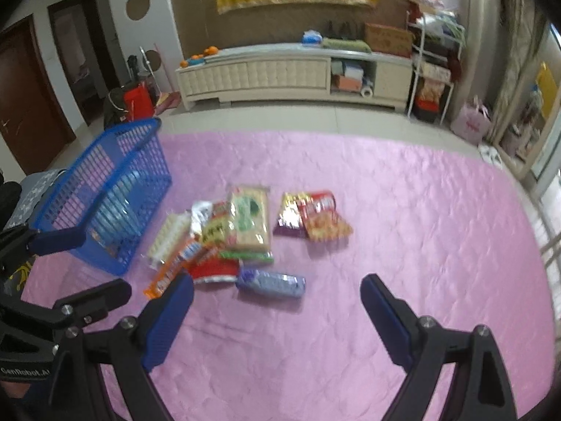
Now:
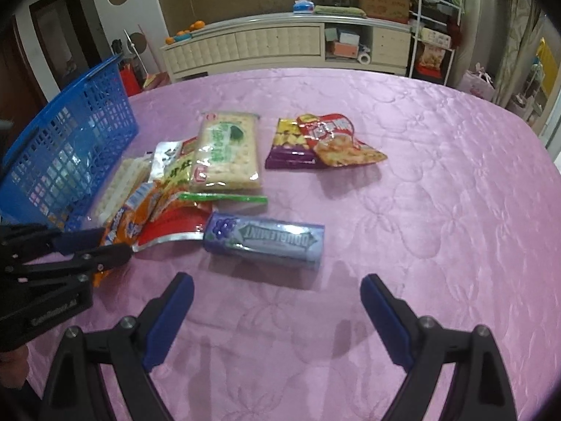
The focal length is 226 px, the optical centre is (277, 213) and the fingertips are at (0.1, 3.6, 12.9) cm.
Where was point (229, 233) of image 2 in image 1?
[252, 279]
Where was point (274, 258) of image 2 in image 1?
[276, 294]
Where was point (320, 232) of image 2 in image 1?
[303, 281]
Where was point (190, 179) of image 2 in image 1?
[225, 242]
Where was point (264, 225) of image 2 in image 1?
[271, 275]
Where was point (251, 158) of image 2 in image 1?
[264, 228]
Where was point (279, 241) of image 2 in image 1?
[279, 285]
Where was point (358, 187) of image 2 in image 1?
[331, 252]
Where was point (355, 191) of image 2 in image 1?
[328, 254]
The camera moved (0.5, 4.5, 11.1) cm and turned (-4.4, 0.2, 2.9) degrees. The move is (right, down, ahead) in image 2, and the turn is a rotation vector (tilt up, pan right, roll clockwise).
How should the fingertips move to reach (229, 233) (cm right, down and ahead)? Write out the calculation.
Same point in image 1: (252, 279)
Lens distortion: too large to triangulate
Estimated depth ≈ 14.4 cm
Right of the camera = (x - centre x) * depth / focal length = (229 - 277) * 14.4 / 226 = -3.1 cm
Down from the camera = (y - centre y) * depth / focal length = (233 - 213) * 14.4 / 226 = 1.3 cm
From the fingertips = (right, down, depth) - fingertips = (-3.1, 1.3, 14.4) - (0.1, 3.6, 12.9) = (-3.2, -2.3, 1.5) cm
Between the fingers? no
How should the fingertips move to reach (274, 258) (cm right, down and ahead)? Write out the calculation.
Same point in image 1: (276, 294)
Lens distortion: too large to triangulate
Estimated depth ≈ 13.7 cm
Right of the camera = (x - centre x) * depth / focal length = (274 - 277) * 13.7 / 226 = -0.2 cm
Down from the camera = (y - centre y) * depth / focal length = (258 - 213) * 13.7 / 226 = 2.7 cm
From the fingertips = (right, down, depth) - fingertips = (-0.2, 2.7, 13.7) - (0.1, 3.6, 12.9) = (-0.3, -0.9, 0.8) cm
Between the fingers? maybe
